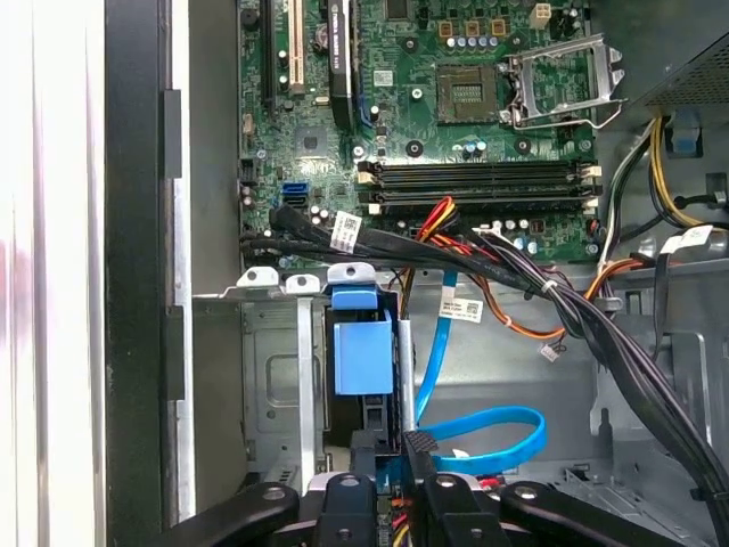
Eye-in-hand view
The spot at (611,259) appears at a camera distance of 31.2 centimetres.
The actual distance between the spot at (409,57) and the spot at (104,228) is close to 24.6 centimetres.
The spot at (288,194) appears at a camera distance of 30.5 centimetres.
